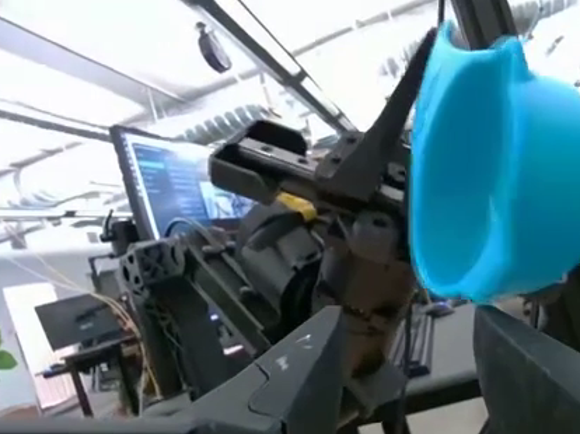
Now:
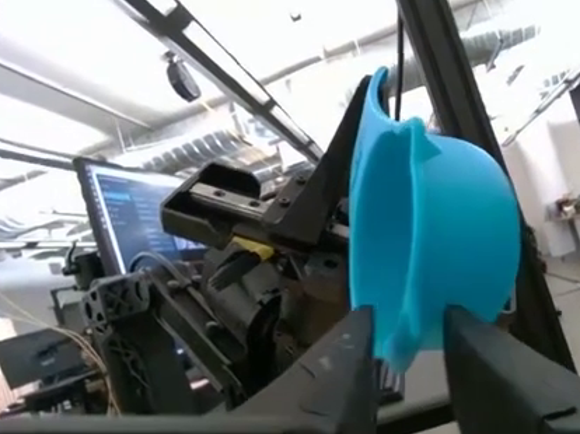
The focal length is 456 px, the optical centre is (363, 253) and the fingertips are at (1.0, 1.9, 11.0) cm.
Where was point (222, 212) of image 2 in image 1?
[269, 167]
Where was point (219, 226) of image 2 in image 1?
[266, 181]
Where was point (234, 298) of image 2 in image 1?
[268, 264]
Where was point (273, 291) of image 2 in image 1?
[308, 257]
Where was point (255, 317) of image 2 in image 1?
[289, 283]
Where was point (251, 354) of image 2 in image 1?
[284, 319]
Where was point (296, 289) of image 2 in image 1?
[341, 248]
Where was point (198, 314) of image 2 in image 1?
[232, 279]
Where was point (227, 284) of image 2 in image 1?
[263, 248]
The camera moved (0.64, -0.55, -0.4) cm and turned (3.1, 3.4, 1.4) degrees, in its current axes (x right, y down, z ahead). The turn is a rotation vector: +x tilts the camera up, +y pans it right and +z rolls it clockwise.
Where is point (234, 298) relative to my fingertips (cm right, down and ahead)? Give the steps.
Same point in image 1: (268, 264)
Lens distortion: small
With the camera's turn undone = (268, 264) rotated by (-3.1, -3.4, -1.4) degrees = (240, 292)
Disparity in x = 240 - 234 = 6 px, too small to triangulate
Depth ~ 30.6 cm
Right of the camera = (x - centre x) * depth / focal length = (234 - 363) * 30.6 / 456 = -8.7 cm
Down from the camera = (y - centre y) * depth / focal length = (298 - 253) * 30.6 / 456 = 3.0 cm
Offset = (right, down, depth) - fingertips = (-8.7, 3.0, 30.6) - (1.0, 1.9, 11.0) = (-9.7, 1.1, 19.6) cm
Between the fingers? no
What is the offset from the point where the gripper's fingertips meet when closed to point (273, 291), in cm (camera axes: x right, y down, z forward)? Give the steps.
Same point in image 1: (308, 257)
Lens distortion: small
With the camera's turn undone = (308, 257) rotated by (-3.1, -3.4, -1.4) degrees = (281, 284)
Disparity in x = 281 - 273 = 8 px, too small to triangulate
Depth ~ 30.5 cm
Right of the camera = (x - centre x) * depth / focal length = (273 - 363) * 30.5 / 456 = -6.0 cm
Down from the camera = (y - centre y) * depth / focal length = (291 - 253) * 30.5 / 456 = 2.5 cm
Offset = (right, down, depth) - fingertips = (-6.0, 2.5, 30.5) - (1.0, 1.9, 11.0) = (-7.0, 0.6, 19.5) cm
Between the fingers? no
